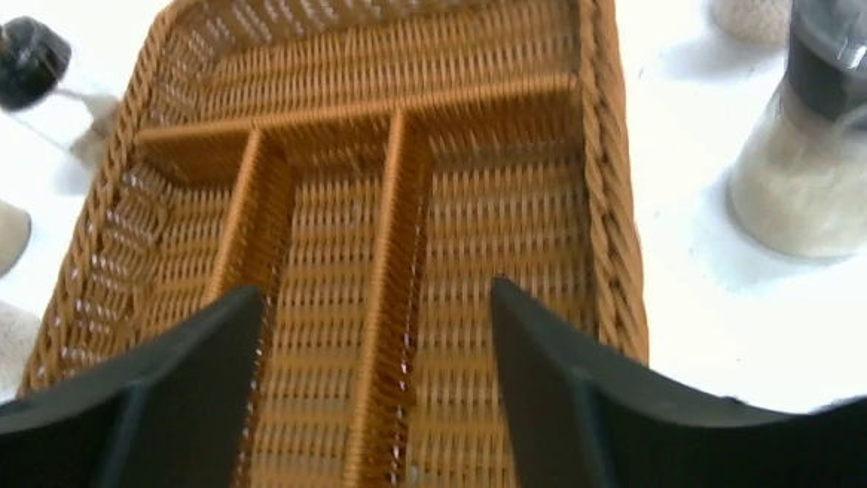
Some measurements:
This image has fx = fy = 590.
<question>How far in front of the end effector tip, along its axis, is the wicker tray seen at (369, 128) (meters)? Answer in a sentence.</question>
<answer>The forward offset of the wicker tray from the gripper's fingertips along the approach axis is 0.15 m.</answer>
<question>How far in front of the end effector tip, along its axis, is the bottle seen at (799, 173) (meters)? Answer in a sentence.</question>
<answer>The forward offset of the bottle seen at (799, 173) from the gripper's fingertips along the approach axis is 0.07 m.</answer>
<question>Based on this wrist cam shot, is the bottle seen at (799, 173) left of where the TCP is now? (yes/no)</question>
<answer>No.</answer>
